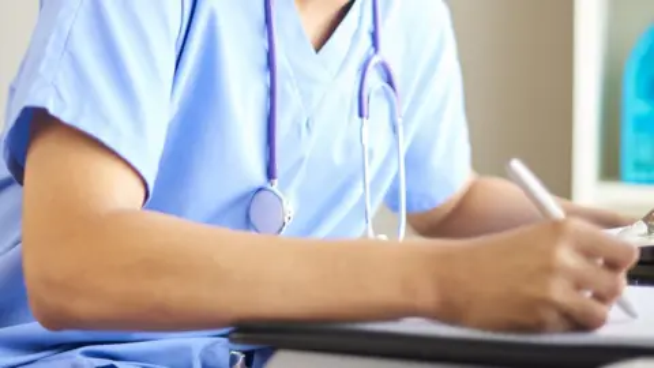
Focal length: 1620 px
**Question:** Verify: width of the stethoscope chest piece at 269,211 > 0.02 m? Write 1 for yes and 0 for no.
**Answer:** 1

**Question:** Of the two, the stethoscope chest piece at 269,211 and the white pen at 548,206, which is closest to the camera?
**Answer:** The white pen

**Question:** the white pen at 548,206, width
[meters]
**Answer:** About 0.01 m

